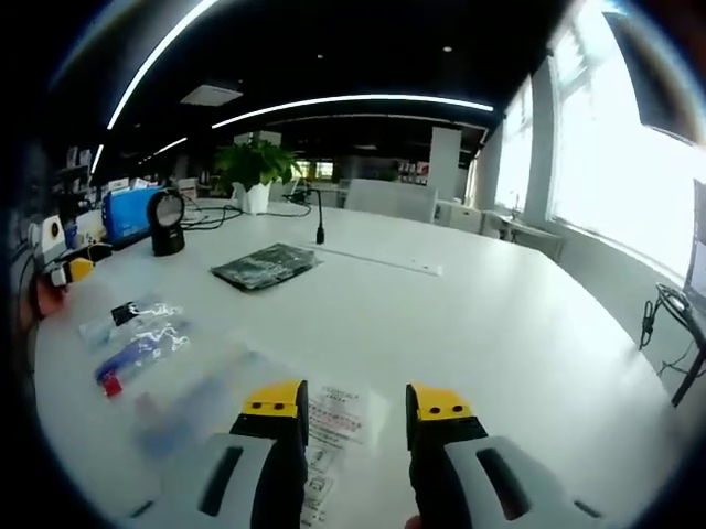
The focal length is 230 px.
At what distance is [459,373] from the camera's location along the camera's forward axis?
7.35 inches

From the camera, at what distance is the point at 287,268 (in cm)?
34.0

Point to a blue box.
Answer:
(127,212)

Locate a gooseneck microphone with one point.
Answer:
(319, 218)

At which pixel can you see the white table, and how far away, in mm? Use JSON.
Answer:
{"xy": [519, 331], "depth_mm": 250}

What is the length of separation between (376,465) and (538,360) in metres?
0.206

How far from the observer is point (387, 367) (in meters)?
0.191

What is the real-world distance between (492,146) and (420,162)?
180.7 cm

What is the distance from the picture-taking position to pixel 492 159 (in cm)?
373.6

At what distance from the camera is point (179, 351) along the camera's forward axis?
15.8cm

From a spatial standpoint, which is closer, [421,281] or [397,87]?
[421,281]

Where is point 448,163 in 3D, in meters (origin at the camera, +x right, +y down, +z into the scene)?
(1.840, -2.473, 4.707)

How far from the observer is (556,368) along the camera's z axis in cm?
18.0

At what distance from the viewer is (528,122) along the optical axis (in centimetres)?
193.1

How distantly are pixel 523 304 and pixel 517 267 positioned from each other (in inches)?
9.42

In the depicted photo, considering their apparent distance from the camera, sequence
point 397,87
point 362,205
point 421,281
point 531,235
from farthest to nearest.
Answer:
1. point 397,87
2. point 531,235
3. point 362,205
4. point 421,281

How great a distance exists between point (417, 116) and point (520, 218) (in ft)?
10.826

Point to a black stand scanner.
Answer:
(167, 220)

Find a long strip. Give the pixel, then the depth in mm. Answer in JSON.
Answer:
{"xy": [381, 261], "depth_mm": 434}

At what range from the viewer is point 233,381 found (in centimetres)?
14.9

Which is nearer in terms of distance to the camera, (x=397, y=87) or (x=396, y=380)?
(x=396, y=380)

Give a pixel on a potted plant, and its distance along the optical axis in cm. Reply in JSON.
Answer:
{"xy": [256, 172], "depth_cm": 74.8}

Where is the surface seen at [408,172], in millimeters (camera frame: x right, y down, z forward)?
(983, -2385, 5190)
